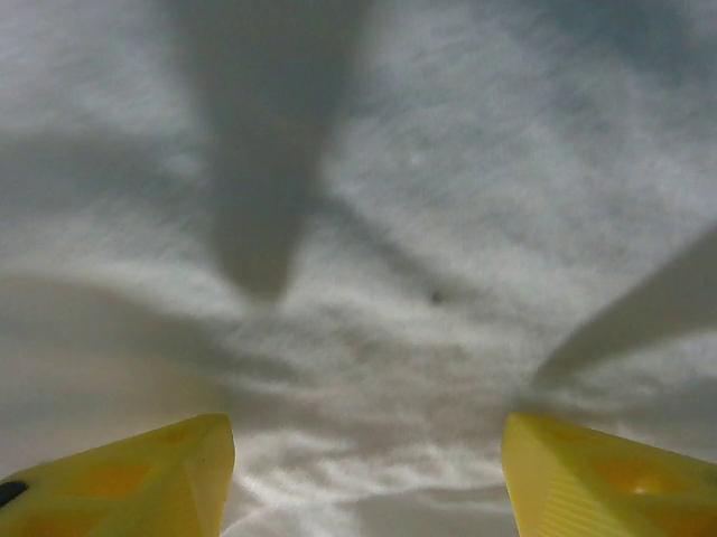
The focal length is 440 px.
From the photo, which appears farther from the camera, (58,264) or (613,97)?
(58,264)

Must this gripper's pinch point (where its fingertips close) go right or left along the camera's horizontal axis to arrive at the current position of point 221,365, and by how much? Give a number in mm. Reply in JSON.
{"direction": "left", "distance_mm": 34}

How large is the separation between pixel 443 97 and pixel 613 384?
73 millimetres

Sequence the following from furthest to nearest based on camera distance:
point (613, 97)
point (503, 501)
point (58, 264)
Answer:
point (503, 501), point (58, 264), point (613, 97)

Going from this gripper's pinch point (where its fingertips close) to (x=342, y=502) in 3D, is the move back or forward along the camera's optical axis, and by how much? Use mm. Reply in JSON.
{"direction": "forward", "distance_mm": 36}

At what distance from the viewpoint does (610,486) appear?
6.2 cm

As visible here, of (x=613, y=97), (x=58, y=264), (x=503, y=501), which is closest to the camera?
(x=613, y=97)

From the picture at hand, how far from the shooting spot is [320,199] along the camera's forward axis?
7.9 centimetres

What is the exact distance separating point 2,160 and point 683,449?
16.1 cm

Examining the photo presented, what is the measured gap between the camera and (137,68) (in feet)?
0.230

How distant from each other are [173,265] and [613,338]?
0.092 metres

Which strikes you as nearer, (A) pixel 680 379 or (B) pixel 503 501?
(A) pixel 680 379

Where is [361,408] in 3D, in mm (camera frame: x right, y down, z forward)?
(0, 33, 107)

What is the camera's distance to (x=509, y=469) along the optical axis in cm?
9.0

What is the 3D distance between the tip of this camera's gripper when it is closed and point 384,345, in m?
0.019

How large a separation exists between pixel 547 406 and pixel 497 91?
0.237 feet

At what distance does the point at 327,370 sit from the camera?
10.2 centimetres

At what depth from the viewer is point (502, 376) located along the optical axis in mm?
98

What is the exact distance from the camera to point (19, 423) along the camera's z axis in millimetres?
122

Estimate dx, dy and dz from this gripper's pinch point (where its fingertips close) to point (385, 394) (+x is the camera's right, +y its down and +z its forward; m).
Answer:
(0.005, -0.006, 0.011)

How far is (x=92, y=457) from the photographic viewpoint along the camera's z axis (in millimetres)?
72

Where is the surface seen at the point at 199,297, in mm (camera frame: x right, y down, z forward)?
(-34, 5, 93)

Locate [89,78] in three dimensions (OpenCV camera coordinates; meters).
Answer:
(-0.045, -0.032, 0.071)

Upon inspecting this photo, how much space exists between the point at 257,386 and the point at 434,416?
4.4 cm

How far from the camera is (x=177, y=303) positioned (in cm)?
9.5

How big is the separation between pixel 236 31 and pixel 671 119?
68 mm
